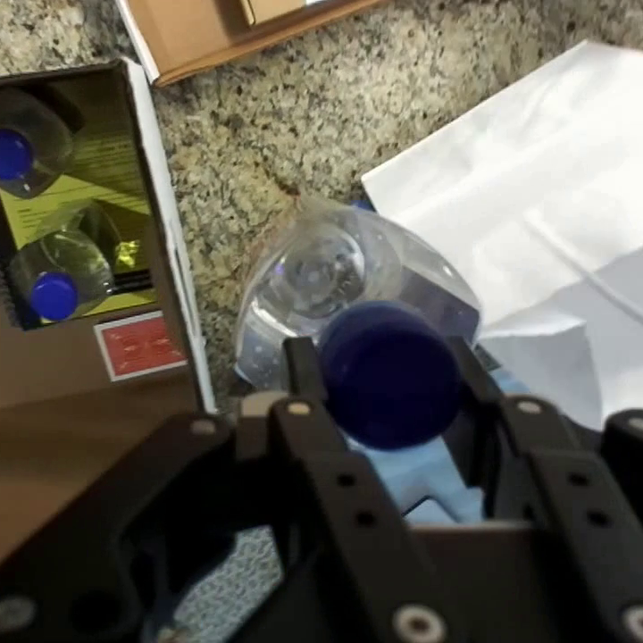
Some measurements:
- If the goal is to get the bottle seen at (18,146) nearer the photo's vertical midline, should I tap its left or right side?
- left
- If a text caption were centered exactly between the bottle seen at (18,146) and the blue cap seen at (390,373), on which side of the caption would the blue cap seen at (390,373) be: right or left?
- right
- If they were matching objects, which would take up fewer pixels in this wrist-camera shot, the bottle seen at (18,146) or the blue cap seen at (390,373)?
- the bottle
